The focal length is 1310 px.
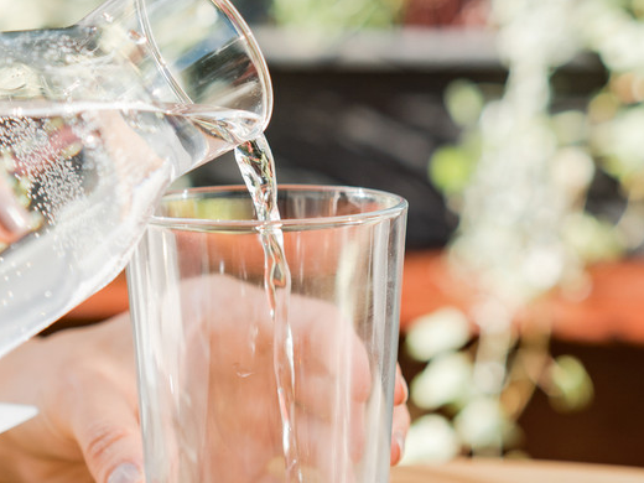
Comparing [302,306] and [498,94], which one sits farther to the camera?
[498,94]

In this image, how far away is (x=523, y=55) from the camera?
1.54 meters

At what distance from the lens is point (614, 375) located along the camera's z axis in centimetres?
148

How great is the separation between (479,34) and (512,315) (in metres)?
0.39

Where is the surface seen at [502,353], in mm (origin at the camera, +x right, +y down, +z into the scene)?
(205, 127, 1506)

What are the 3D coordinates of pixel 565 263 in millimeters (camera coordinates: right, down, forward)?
(280, 25, 1516)

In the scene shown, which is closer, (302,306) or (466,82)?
(302,306)

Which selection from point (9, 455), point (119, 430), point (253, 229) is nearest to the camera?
point (253, 229)

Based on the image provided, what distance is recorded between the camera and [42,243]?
0.49 metres

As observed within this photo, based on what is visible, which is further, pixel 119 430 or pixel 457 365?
pixel 457 365

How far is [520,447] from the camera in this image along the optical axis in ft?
5.15

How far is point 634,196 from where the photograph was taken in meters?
1.53

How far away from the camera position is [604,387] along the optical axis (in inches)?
58.7

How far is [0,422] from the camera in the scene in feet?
2.01

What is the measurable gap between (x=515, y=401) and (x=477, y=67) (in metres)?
0.40

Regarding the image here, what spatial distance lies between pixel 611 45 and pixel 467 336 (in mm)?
381

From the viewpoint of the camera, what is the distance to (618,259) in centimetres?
155

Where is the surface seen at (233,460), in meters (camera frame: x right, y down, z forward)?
(-0.04, 0.09, 0.53)

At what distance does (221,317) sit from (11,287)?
8cm

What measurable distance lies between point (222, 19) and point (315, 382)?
5.9 inches

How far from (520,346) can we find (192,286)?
1.05 meters

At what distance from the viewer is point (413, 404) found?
1.53 m

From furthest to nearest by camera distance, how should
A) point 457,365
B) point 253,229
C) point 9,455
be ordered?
point 457,365 → point 9,455 → point 253,229
